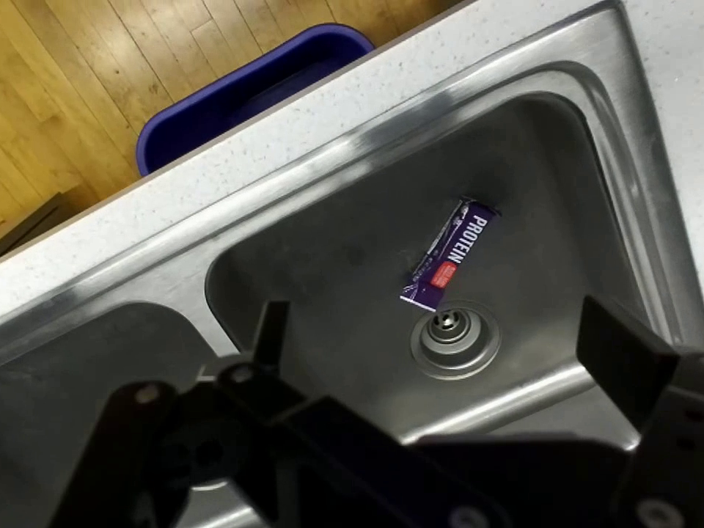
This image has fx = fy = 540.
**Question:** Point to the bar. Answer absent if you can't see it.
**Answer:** (453,253)

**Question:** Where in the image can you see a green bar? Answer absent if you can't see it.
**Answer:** absent

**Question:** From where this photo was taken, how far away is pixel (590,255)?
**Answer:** In camera coordinates, pixel (590,255) has a depth of 56.8 centimetres.

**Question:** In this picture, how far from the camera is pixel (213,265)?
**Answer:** From the viewpoint of this photo, pixel (213,265) is 46.5 centimetres away.

